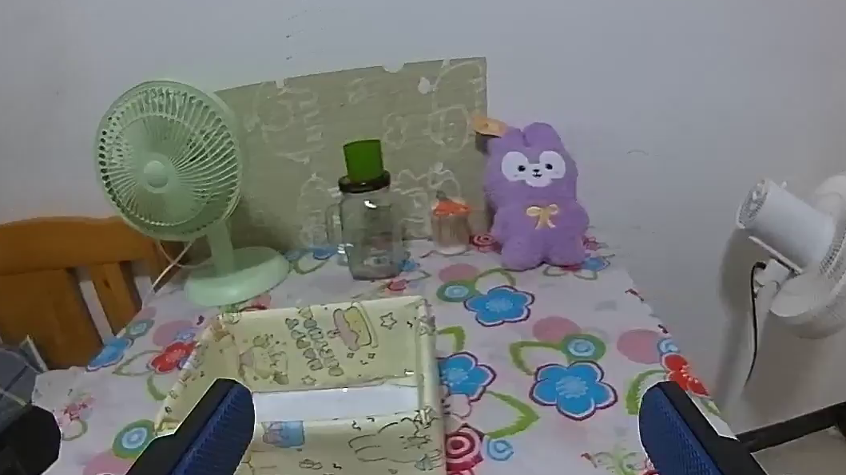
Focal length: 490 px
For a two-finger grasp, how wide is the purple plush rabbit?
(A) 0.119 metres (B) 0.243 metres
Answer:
(A)
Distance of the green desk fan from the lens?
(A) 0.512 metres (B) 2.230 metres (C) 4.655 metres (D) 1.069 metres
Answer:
(A)
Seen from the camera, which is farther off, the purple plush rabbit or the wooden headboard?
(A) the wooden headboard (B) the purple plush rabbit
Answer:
(A)
